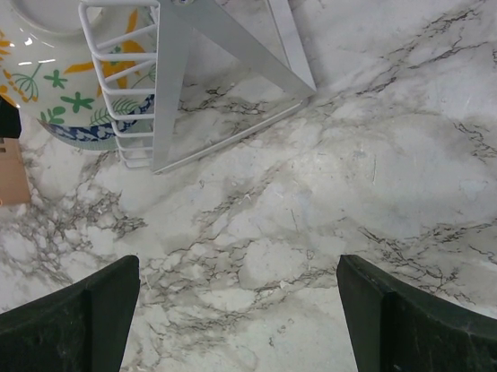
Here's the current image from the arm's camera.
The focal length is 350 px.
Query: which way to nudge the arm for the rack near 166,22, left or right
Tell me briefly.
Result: The rack near 166,22? left.
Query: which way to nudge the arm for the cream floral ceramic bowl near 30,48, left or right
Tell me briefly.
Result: The cream floral ceramic bowl near 30,48? left.
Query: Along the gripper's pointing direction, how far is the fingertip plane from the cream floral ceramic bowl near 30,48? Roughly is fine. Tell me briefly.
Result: Something like 0.12m.
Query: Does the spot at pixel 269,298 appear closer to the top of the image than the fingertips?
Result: No.
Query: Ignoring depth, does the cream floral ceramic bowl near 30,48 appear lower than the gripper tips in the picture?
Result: No.
